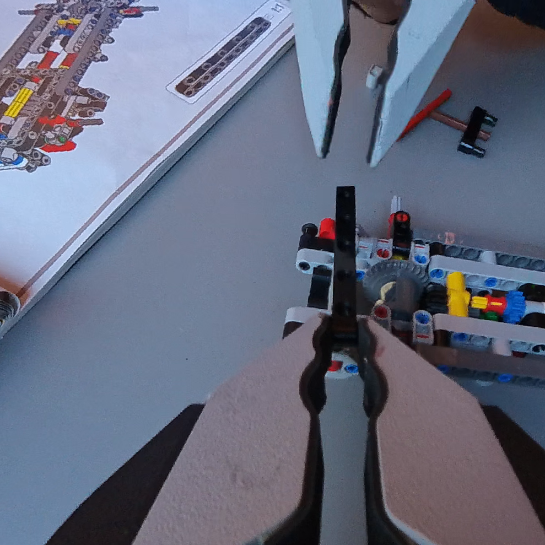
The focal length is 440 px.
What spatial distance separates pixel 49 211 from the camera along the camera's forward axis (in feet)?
0.756

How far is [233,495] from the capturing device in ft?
0.232

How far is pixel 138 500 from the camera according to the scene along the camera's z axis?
0.239 ft

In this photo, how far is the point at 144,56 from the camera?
0.292 m

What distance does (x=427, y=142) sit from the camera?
0.925 feet

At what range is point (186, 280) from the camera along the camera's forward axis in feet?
0.721

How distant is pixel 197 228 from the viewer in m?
0.237

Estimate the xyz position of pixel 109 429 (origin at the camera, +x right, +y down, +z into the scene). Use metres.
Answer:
(-0.063, 0.064, 0.180)

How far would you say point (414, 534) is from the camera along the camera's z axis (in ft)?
0.193

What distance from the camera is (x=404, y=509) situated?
6.3 centimetres

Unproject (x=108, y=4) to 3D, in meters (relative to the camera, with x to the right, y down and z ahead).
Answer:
(-0.088, -0.146, 0.314)

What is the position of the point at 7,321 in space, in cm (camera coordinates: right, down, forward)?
(-10.4, 2.4, 19.9)
